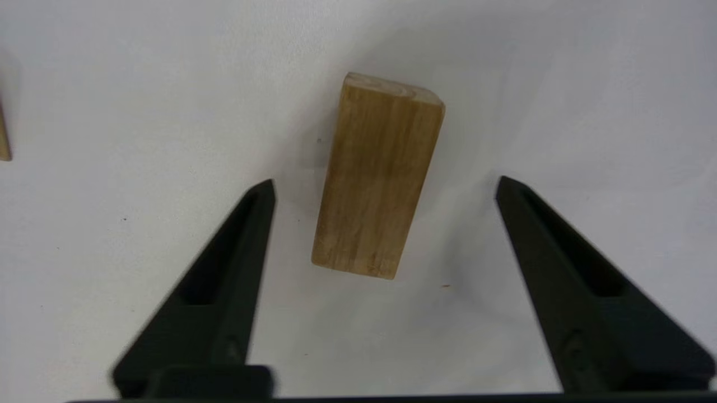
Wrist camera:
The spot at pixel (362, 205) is 24 millimeters above the work surface.
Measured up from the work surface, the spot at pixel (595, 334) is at 72 millimeters.
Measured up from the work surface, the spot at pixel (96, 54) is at 0 millimeters.
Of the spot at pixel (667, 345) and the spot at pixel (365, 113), the spot at pixel (365, 113) is lower.
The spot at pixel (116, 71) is 0 millimeters above the work surface.
